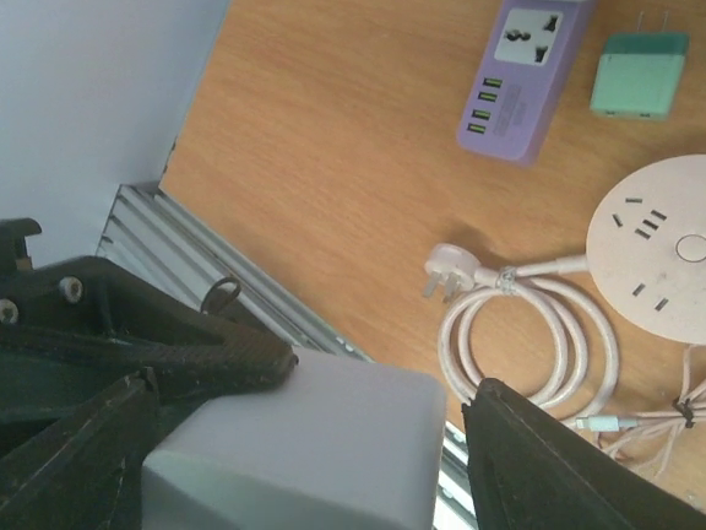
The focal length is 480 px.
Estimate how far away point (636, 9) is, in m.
0.296
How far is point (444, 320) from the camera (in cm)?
34.8
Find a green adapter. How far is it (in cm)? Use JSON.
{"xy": [641, 64], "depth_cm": 27.2}
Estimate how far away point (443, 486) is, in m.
0.351
